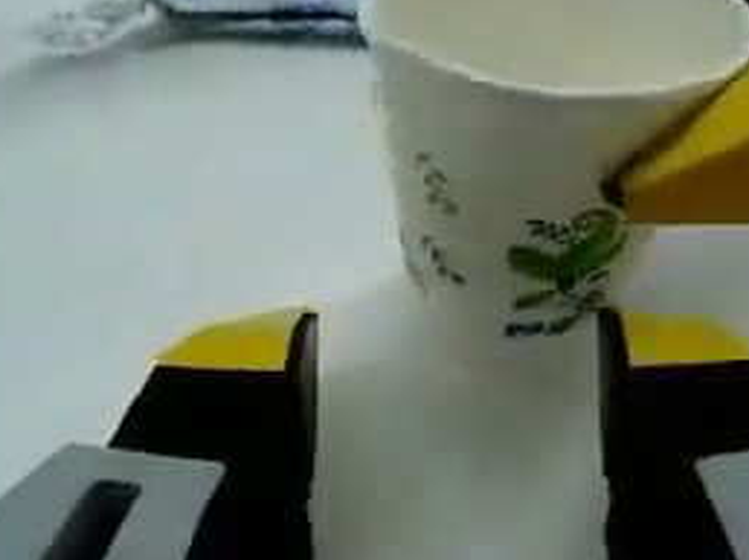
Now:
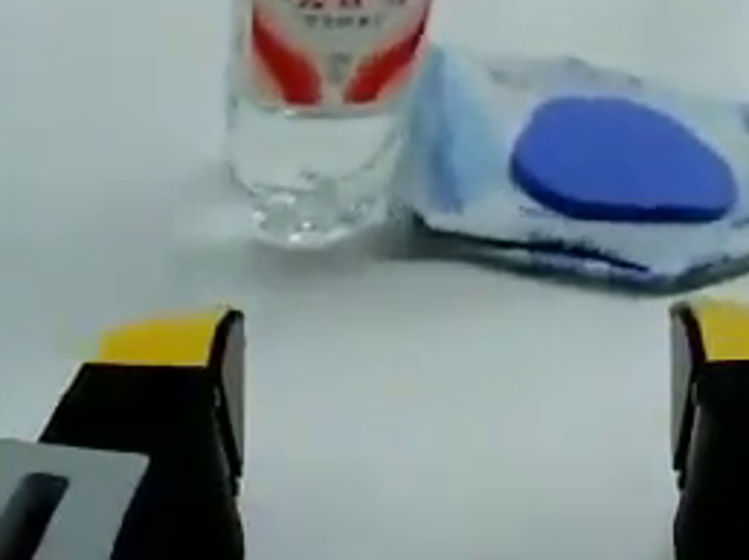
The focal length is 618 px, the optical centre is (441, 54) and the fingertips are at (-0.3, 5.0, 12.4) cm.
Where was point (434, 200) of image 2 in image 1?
out of view
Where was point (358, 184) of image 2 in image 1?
out of view
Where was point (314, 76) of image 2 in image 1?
out of view
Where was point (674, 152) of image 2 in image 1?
out of view
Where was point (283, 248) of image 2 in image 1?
[67, 55]
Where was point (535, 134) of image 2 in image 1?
out of view
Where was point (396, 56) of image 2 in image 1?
out of view
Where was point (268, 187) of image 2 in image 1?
[55, 16]
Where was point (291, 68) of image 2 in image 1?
out of view
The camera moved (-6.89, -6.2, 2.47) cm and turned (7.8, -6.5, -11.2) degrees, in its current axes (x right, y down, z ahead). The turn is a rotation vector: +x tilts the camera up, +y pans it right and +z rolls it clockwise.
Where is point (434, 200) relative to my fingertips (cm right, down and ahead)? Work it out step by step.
Match in image 1: out of view, so can't triangulate
Depth by eye ≈ 21.3 cm
Right of the camera = (x - centre x) · depth / focal length = (434 - 441) · 21.3 / 618 = -0.2 cm
Down from the camera = (y - centre y) · depth / focal length = (200 - 54) · 21.3 / 618 = 5.0 cm
From the fingertips = (right, down, depth) - fingertips = (-0.2, 5.0, 21.3) - (-0.3, 5.0, 12.4) = (0.1, 0.0, 8.9) cm
Would closing now pinch that exact spot? no
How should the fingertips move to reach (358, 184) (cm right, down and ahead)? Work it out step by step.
Match in image 1: out of view, so can't triangulate
Depth by eye ≈ 19.0 cm
Right of the camera = (x - centre x) · depth / focal length = (358 - 441) · 19.0 / 618 = -2.6 cm
Down from the camera = (y - centre y) · depth / focal length = (184 - 54) · 19.0 / 618 = 4.0 cm
From the fingertips = (right, down, depth) - fingertips = (-2.6, 4.0, 19.0) - (-0.3, 5.0, 12.4) = (-2.3, -1.0, 6.6) cm
Would closing now pinch that exact spot? no
